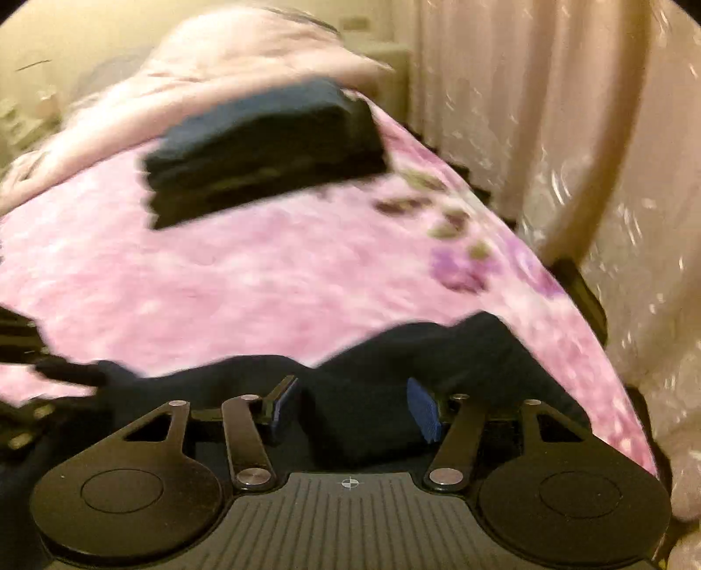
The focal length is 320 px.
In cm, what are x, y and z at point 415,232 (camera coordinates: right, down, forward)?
(6.9, -7.4, 31.7)

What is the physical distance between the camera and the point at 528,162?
2.882ft

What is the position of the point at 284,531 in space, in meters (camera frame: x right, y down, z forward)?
(-0.010, 0.035, 0.043)

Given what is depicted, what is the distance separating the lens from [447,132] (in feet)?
4.228

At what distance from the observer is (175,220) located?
0.409 m

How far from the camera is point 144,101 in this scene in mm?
746

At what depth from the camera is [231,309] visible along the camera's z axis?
0.283 meters

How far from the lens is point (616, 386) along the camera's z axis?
0.182m

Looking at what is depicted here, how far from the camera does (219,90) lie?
71.4cm

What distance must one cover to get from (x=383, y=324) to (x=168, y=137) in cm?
46.6

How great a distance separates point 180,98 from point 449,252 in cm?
88.1

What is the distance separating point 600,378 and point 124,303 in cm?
47.0

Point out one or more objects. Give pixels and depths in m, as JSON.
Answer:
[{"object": "pale quilt", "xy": [246, 57], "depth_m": 0.840}]

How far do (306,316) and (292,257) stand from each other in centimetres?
8.0

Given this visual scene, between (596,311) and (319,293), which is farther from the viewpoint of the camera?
(596,311)

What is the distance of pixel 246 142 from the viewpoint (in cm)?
35.9

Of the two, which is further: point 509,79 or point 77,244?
point 509,79

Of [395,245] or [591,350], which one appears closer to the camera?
[591,350]
